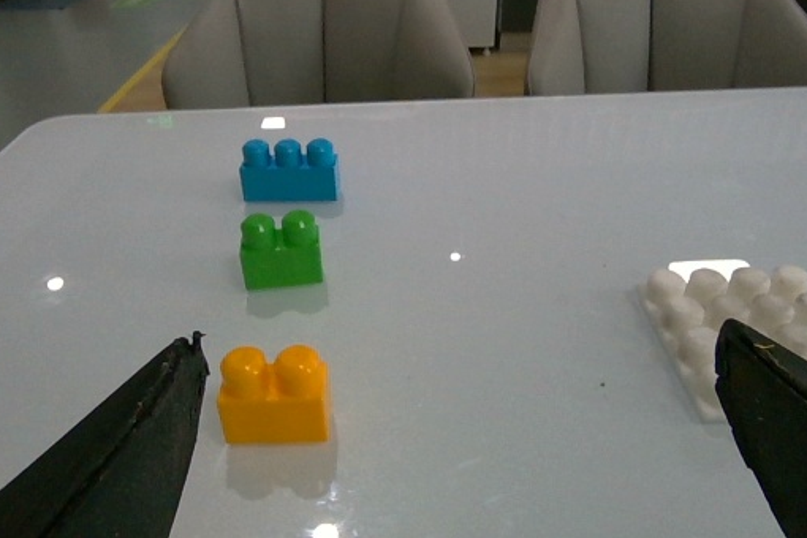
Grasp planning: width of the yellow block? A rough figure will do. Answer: Around 0.06 meters
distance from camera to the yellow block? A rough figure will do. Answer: Around 0.37 meters
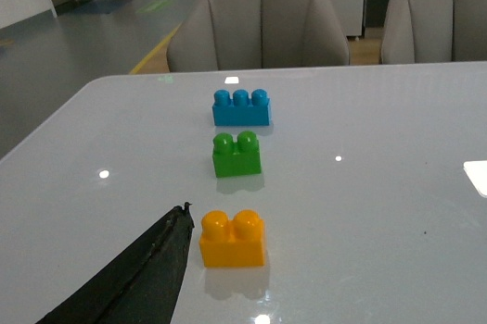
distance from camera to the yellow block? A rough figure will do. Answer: Around 0.37 meters
